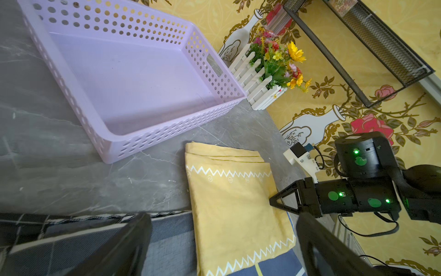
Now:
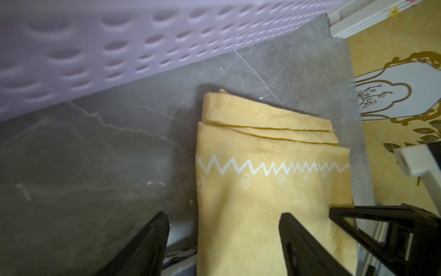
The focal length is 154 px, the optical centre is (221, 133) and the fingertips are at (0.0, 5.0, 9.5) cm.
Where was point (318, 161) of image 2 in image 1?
[254, 171]
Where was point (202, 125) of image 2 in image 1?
[186, 153]
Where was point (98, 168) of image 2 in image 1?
[151, 173]
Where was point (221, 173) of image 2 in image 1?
[197, 173]
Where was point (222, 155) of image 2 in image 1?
[196, 165]
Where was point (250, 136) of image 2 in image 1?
[208, 158]
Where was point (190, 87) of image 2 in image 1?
[181, 142]
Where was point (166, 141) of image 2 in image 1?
[174, 164]
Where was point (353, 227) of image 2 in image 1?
[282, 204]
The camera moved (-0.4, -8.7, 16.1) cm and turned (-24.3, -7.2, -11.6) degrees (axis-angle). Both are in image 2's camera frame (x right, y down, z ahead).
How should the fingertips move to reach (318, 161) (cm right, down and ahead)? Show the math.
In image 1: (254, 171)
Lens distortion: small
Without the rotation = (254, 171) rotated by (24.3, 7.2, 11.6) degrees = (272, 113)
Disparity in y = 113 - 161 = -48 px
Pixels from centre = 113 - 133 = -20 px
Depth = (focal length · move down - pixels from centre · move ahead) / disparity = (154 · (-8.7) - (-20) · 16.1) / (-48) = (-1339.8 - (-322)) / (-48) = -1017.8 / (-48) = 21.2 cm
Right of the camera ≈ 13.3 cm
Down from the camera ≈ 3.6 cm
Offset = (right, down, depth) - fingertips = (13.3, 3.6, 21.2) - (0.0, 5.0, 9.5) = (13.3, -1.4, 11.7) cm
Is that point where the fingertips would close? no
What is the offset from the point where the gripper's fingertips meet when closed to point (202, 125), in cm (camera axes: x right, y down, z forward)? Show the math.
In image 1: (186, 153)
Lens distortion: small, but non-square pixels can throw off triangulation
Estimated depth ≈ 11.9 cm
Right of the camera = (x - centre x) · depth / focal length = (202 - 221) · 11.9 / 154 = -1.5 cm
Down from the camera = (y - centre y) · depth / focal length = (125 - 133) · 11.9 / 154 = -0.6 cm
Offset = (right, down, depth) - fingertips = (-1.5, -0.6, 11.9) - (0.0, 5.0, 9.5) = (-1.5, -5.6, 2.4) cm
Is that point where the fingertips would close? no
